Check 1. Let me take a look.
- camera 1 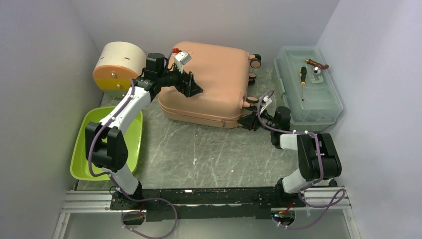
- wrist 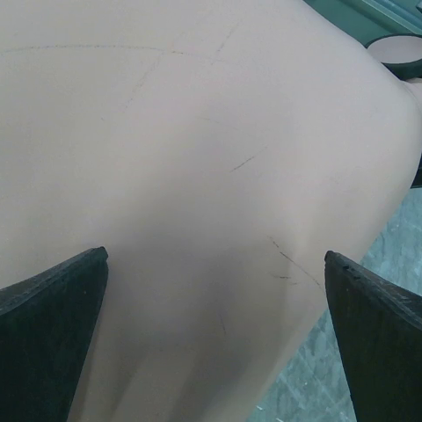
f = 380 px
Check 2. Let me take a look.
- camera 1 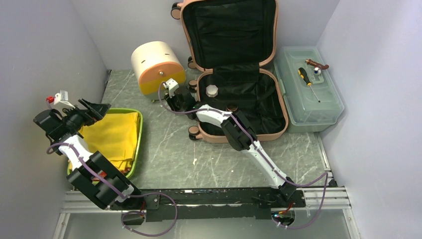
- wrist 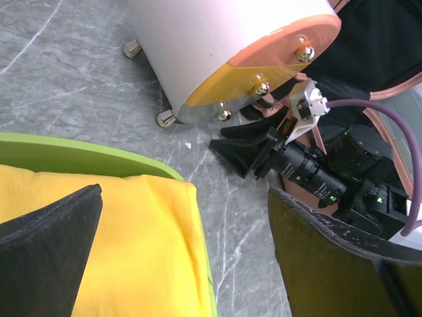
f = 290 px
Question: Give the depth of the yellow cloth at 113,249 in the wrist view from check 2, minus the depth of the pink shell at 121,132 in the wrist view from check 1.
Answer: 7.0 centimeters.

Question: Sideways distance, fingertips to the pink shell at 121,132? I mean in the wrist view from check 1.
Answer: 4.6 centimeters to the left.

